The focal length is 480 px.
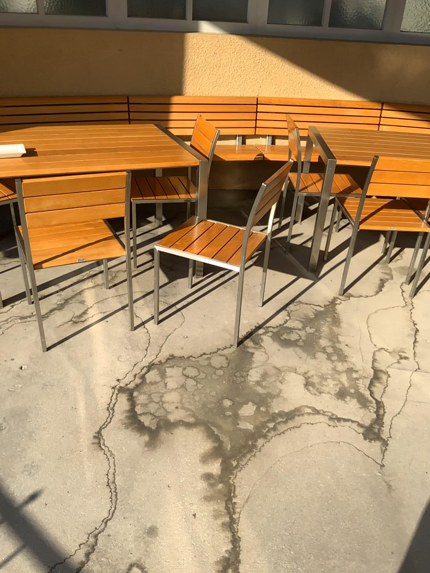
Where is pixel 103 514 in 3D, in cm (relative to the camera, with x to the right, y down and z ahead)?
(-37, 76, 158)

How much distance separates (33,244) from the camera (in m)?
2.16

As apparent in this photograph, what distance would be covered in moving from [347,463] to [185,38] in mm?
3390

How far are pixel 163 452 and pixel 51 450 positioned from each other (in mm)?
419

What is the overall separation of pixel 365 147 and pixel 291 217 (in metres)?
0.82

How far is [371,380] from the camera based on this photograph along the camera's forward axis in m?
2.24

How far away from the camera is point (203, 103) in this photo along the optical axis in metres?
4.02

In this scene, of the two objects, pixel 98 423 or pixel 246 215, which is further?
pixel 246 215

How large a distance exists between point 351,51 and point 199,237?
261 cm

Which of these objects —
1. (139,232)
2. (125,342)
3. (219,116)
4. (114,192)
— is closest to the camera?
(114,192)

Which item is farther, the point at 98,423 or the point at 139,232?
the point at 139,232

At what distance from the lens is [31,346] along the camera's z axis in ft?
7.59

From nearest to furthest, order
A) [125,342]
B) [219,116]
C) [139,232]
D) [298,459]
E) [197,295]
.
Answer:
[298,459] → [125,342] → [197,295] → [139,232] → [219,116]

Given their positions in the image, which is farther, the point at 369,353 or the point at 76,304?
the point at 76,304

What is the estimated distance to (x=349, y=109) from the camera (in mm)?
4148

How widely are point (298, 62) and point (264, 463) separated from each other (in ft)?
11.1

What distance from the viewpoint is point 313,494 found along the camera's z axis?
1693 millimetres

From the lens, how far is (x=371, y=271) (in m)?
3.19

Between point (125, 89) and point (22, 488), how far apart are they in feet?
10.3

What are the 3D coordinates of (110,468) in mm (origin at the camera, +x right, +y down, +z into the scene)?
(-386, 665, 1742)

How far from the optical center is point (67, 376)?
2148 mm

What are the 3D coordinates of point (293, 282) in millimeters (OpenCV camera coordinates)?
(487, -18, 3014)

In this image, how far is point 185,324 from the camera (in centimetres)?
255
